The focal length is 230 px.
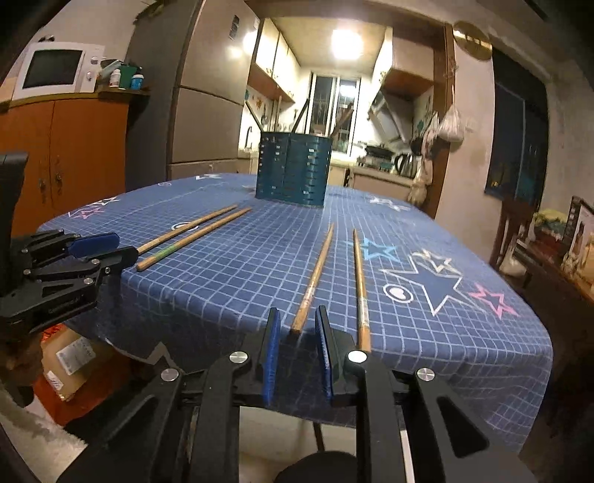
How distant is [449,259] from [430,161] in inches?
52.63

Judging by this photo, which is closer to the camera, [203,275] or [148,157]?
[203,275]

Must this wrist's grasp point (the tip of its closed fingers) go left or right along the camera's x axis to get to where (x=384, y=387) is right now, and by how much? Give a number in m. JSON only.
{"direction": "right", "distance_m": 0.027}

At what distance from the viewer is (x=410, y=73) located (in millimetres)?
1160

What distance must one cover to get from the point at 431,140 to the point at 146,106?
64.79 inches

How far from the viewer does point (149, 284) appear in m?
0.148

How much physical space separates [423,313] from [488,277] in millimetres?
190

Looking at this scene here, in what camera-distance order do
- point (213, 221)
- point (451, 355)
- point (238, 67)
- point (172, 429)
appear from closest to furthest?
point (172, 429)
point (451, 355)
point (213, 221)
point (238, 67)

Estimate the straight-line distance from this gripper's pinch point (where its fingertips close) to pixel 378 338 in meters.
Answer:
0.053

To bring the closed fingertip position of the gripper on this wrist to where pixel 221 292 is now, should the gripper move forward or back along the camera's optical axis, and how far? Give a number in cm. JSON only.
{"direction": "forward", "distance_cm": 2.6}

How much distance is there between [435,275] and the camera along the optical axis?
0.732 ft

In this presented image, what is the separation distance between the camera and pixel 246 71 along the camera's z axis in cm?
104.4

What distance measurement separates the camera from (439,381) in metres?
0.058

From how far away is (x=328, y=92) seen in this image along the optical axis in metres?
2.949

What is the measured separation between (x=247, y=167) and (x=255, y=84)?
1372mm

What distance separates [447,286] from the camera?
0.201 meters

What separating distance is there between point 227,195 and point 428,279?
0.408 meters

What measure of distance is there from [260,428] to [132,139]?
1383 millimetres

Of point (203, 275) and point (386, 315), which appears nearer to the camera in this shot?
point (386, 315)

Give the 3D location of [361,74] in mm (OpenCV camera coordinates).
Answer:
(1025, -2783, 2660)

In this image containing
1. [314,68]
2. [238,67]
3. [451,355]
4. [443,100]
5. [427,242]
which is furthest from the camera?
[314,68]

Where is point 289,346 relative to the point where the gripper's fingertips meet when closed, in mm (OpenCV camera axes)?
(-5, 19, 0)

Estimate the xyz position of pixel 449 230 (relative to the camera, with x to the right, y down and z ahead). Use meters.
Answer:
(1.037, -0.153, 1.293)

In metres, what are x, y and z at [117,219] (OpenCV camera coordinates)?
(-0.272, -0.051, 0.269)

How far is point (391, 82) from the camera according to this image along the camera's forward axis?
4.815ft

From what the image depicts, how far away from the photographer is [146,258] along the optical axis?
0.181 meters
